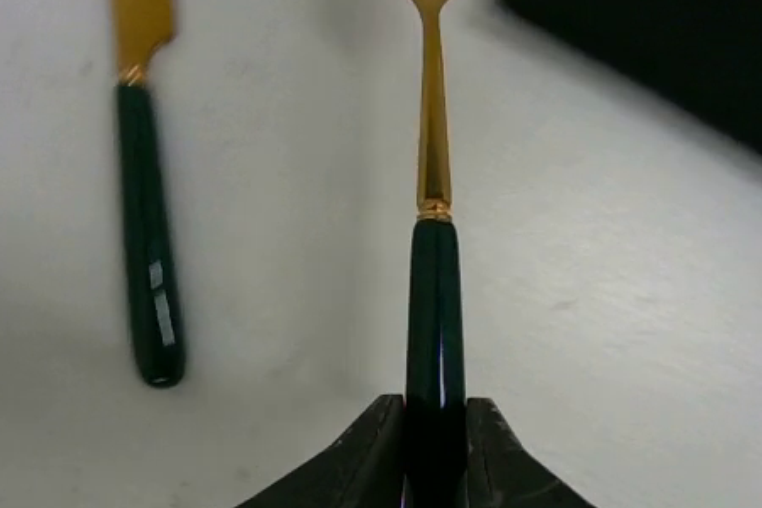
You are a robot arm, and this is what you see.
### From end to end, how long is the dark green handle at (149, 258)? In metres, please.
0.082 meters

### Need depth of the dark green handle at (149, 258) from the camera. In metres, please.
0.180 meters

